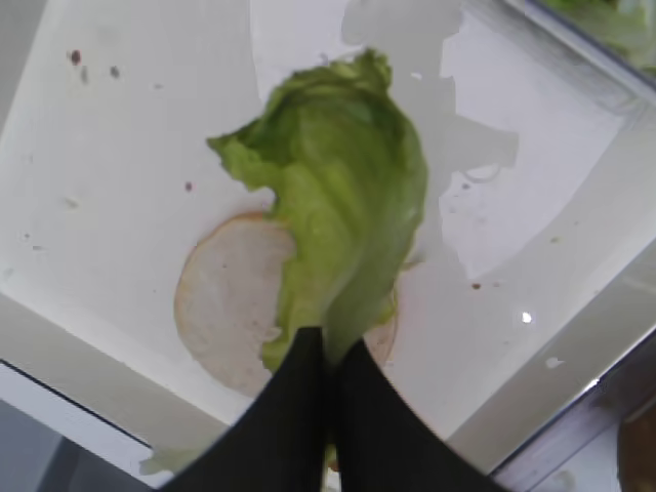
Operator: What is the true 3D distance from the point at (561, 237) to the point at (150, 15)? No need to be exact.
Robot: roughly 17 centimeters
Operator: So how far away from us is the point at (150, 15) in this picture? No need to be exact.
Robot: It's 18 centimeters away.
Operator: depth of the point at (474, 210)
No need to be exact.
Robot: 19 centimeters.
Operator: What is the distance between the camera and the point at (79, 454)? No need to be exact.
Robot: The camera is 35 centimeters from the point at (79, 454).
